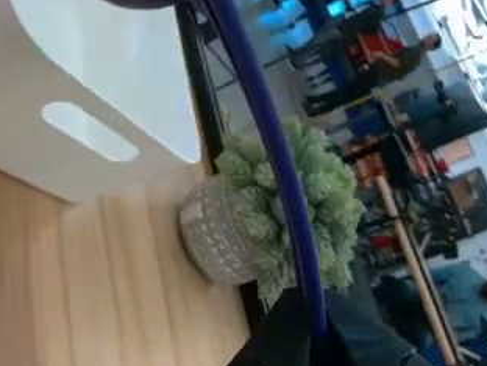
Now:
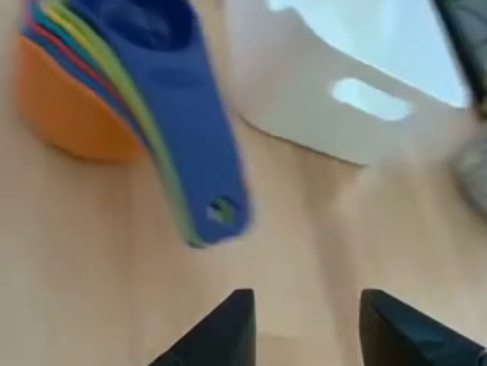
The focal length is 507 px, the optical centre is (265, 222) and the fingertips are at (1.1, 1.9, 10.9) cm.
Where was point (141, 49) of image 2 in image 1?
out of view
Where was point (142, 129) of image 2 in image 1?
out of view
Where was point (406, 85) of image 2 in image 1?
[135, 126]
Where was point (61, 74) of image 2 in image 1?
out of view
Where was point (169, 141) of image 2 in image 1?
out of view
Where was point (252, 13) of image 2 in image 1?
out of view
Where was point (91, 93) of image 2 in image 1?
out of view
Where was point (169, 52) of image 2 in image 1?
out of view
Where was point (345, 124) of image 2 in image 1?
[57, 153]
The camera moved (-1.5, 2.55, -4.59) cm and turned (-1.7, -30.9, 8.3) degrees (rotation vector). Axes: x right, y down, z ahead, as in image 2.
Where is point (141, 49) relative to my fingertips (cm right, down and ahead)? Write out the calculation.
Same point in image 1: out of view, so can't triangulate
Depth by eye ≈ 20.4 cm
Right of the camera = (x - centre x) * depth / focal length = (141 - 265) * 20.4 / 507 = -5.0 cm
Down from the camera = (y - centre y) * depth / focal length = (49 - 222) * 20.4 / 507 = -7.0 cm
From the fingertips = (right, down, depth) - fingertips = (-5.0, -7.0, 20.4) - (1.1, 1.9, 10.9) = (-6.1, -8.9, 9.5) cm
Would the fingertips close on that exact spot? no
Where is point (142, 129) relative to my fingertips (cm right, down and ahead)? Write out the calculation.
Same point in image 1: out of view, so can't triangulate
Depth by eye ≈ 19.9 cm
Right of the camera = (x - centre x) * depth / focal length = (142 - 265) * 19.9 / 507 = -4.8 cm
Down from the camera = (y - centre y) * depth / focal length = (129 - 222) * 19.9 / 507 = -3.7 cm
From the fingertips = (right, down, depth) - fingertips = (-4.8, -3.7, 19.9) - (1.1, 1.9, 10.9) = (-5.9, -5.6, 9.0) cm
Would the fingertips close on that exact spot? no
